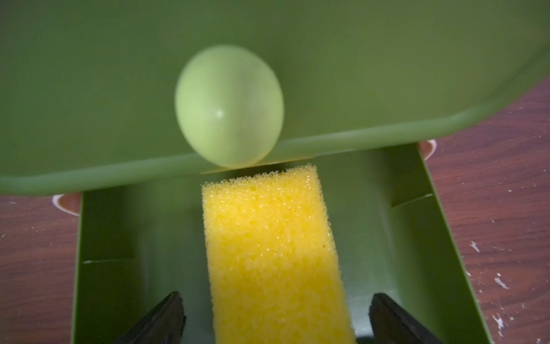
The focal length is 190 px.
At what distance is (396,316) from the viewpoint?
7.3 cm

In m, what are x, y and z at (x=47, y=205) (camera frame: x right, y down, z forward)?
(-0.283, 0.023, 0.239)

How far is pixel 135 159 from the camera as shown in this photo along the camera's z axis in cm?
6.5

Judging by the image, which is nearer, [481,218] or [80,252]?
[80,252]

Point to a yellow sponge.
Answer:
(268, 253)

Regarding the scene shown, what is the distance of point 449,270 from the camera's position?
0.11 m

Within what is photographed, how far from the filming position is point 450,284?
110 millimetres

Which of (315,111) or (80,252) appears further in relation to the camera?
(80,252)

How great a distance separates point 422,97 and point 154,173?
3.87 inches

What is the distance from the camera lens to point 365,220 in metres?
0.16

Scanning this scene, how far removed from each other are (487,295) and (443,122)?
23.7cm

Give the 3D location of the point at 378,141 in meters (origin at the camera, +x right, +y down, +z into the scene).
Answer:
(0.041, -0.016, 0.076)

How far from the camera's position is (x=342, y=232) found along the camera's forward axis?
0.522 feet

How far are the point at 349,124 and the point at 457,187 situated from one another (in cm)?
27.4

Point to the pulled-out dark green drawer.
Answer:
(416,238)

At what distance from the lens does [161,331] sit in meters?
0.07

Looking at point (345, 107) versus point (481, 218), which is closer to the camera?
point (345, 107)

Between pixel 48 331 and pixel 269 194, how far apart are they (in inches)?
10.47

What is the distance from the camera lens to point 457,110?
0.07 meters
